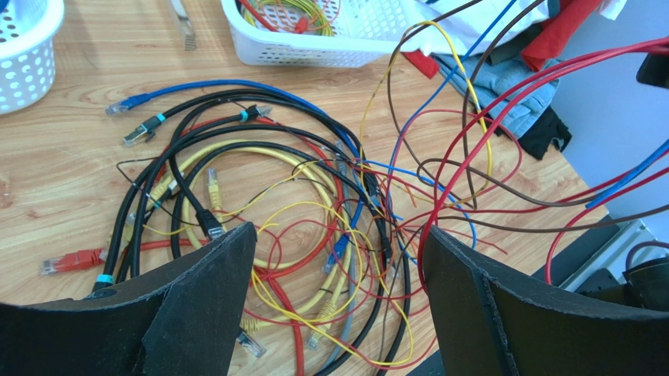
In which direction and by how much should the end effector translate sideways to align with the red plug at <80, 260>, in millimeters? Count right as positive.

-195

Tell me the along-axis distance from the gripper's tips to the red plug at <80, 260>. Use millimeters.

39

